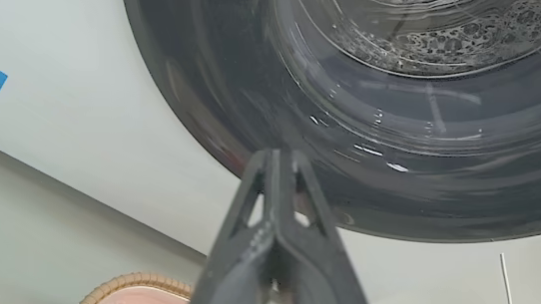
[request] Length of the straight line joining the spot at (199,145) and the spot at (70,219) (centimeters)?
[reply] 19.6 centimeters
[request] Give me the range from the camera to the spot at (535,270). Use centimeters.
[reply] 127.1 centimeters
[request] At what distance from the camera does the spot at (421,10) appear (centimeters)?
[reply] 38.7 centimeters
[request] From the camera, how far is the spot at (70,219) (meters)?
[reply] 0.535 meters
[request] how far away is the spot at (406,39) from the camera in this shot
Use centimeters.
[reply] 40.5 centimeters
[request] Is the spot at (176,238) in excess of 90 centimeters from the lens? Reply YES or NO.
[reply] NO
